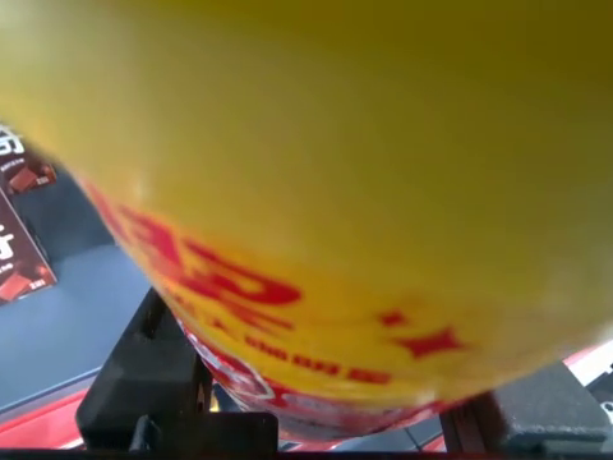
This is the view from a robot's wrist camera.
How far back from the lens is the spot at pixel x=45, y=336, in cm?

Roughly 31.2 centimeters

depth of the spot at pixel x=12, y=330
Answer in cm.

Roughly 31.3 centimeters

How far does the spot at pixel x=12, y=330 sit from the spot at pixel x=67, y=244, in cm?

Roughly 9.0 centimeters

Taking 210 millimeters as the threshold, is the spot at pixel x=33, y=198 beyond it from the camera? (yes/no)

Yes

